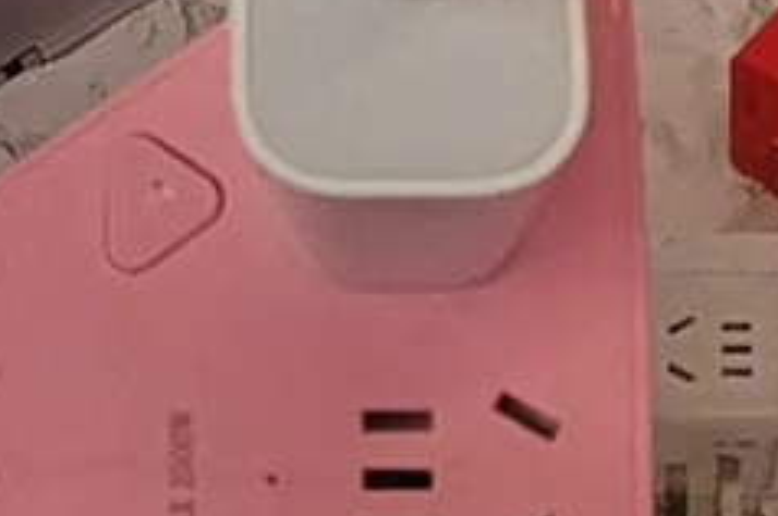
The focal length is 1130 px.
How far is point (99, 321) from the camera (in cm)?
12.2
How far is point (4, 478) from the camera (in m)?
0.12
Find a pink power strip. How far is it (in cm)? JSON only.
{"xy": [125, 494], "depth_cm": 12.1}
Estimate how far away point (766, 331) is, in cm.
27.7
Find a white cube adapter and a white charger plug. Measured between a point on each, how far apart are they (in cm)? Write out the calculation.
White cube adapter: at (410, 86), depth ~ 8.2 cm
White charger plug: at (730, 292), depth ~ 28.4 cm
Offset across the image ~ 9.0 cm
Depth offset = 28.4 - 8.2 = 20.2 cm
Straight-line distance = sqrt(offset across the image**2 + depth offset**2) = sqrt(9.0**2 + 20.2**2) = 22.1 cm
